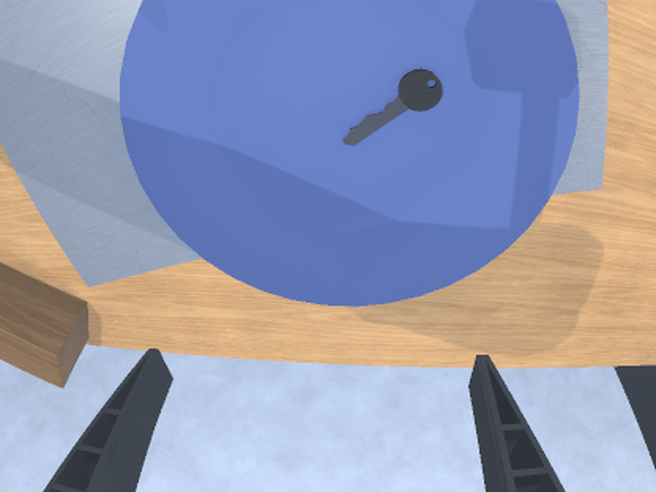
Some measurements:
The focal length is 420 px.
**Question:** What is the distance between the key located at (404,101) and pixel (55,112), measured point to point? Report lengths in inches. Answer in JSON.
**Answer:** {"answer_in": 7.5}

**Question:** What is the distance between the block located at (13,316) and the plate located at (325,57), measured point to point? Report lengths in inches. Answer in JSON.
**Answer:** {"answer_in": 10.6}

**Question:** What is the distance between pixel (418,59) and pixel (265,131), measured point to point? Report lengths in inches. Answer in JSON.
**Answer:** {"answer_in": 3.1}

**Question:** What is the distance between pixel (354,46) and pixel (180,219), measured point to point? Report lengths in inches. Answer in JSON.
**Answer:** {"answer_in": 4.9}

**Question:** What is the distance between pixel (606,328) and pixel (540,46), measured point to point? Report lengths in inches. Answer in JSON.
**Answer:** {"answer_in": 8.7}

